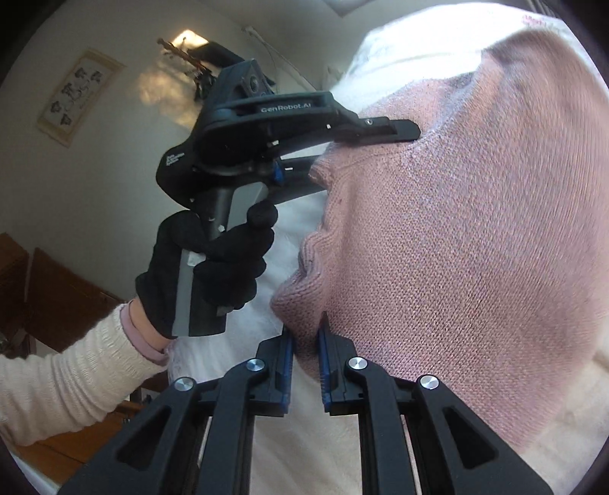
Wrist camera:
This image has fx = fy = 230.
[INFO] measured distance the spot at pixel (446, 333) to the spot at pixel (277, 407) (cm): 11
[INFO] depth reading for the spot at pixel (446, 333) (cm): 12
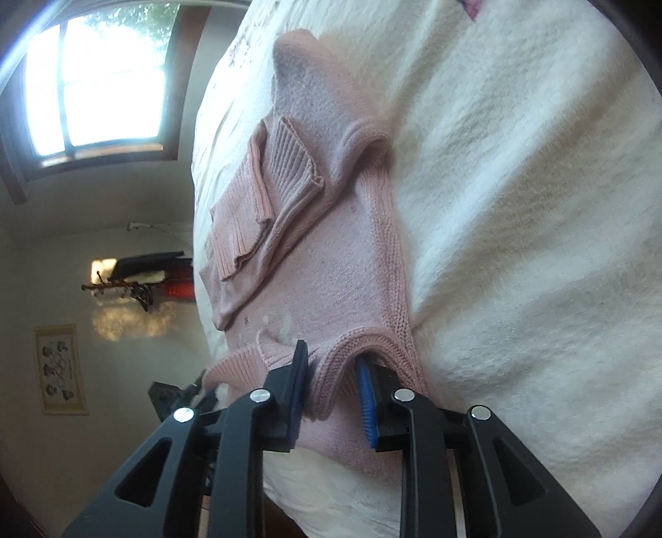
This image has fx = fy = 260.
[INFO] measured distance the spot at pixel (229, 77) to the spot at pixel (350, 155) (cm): 81
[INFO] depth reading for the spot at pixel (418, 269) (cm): 12
